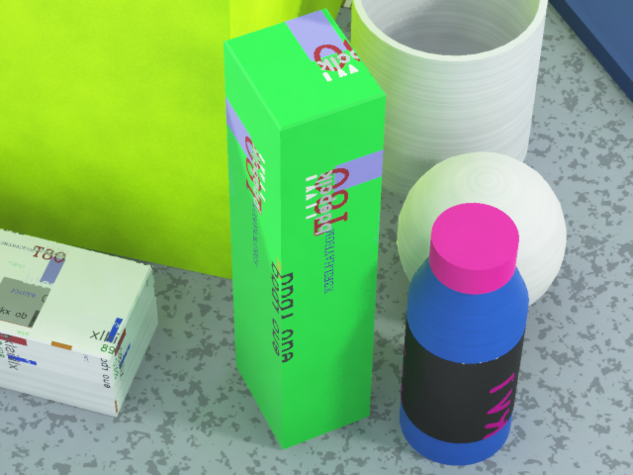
Tell me the width of the bottle in the real world. Measure in mm. Roughly is fine. Tell me briefly.
Answer:
Measured across, the bottle comes to 42 mm.
Find the distance between the bottle and the camera. Measure in mm. Roughly is fine. Tell me briefly.
Answer:
The bottle appears at a camera distance of 678 mm.
